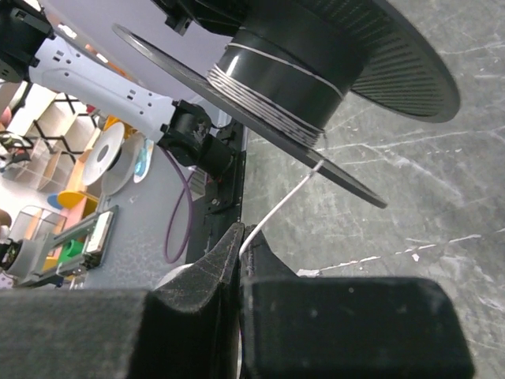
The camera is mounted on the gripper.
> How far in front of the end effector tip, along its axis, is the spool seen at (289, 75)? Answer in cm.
5.9
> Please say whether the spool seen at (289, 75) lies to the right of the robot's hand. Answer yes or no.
Yes.
